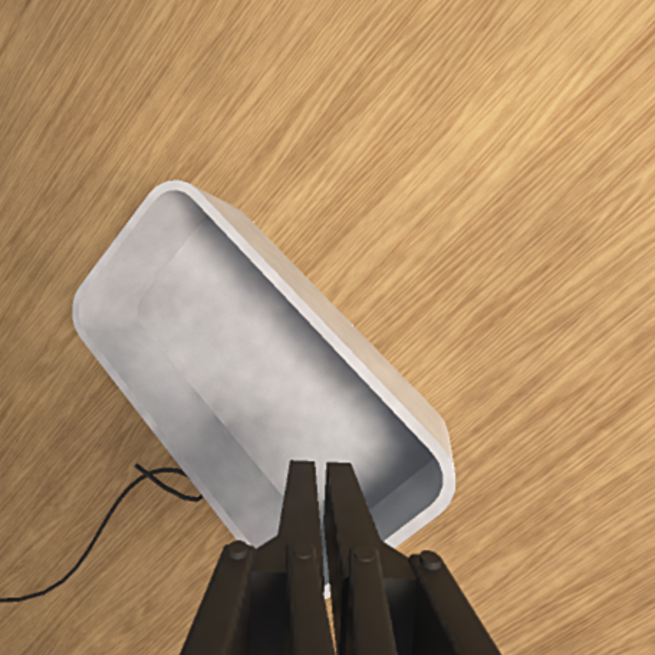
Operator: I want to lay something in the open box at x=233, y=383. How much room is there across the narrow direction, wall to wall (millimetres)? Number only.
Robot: 114
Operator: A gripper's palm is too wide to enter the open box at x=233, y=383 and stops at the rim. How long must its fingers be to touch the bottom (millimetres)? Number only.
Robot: 56
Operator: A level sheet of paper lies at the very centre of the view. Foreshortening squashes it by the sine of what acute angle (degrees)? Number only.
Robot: 76
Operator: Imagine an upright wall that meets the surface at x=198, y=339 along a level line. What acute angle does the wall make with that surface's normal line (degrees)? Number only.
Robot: 0
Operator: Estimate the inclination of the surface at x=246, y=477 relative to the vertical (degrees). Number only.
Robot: 0
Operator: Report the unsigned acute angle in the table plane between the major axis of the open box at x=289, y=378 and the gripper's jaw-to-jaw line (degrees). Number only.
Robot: 43
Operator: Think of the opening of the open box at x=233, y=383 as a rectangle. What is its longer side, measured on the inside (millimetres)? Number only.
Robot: 225
